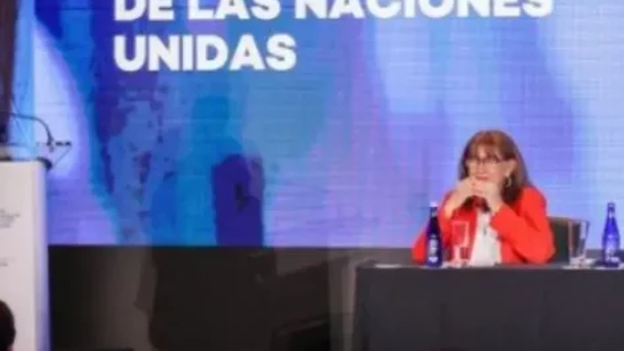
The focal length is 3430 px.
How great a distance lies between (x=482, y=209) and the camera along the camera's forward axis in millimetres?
11847

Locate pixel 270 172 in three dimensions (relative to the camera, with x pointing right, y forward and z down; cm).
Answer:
(-18, 1469, -1)

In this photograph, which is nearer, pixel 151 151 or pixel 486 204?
pixel 486 204

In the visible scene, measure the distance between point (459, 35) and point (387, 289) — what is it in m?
3.71

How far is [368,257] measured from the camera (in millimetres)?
14553

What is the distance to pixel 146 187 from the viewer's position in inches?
584

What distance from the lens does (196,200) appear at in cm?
1479

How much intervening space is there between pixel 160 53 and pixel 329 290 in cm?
125

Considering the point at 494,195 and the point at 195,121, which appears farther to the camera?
the point at 195,121

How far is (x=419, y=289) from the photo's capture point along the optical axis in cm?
1076

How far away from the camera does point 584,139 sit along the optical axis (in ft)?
46.9

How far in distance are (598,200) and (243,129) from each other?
1569 millimetres

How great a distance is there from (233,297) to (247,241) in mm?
287

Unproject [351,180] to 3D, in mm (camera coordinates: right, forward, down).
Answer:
(169, 14541, 22)

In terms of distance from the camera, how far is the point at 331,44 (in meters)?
14.5

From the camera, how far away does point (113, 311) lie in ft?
49.6

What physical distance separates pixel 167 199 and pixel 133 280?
0.45 metres

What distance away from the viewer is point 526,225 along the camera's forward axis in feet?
38.6

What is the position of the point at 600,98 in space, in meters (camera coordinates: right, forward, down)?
(1.20, 14.24, -0.32)

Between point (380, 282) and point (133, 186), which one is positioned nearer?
point (380, 282)

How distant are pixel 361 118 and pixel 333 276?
704mm
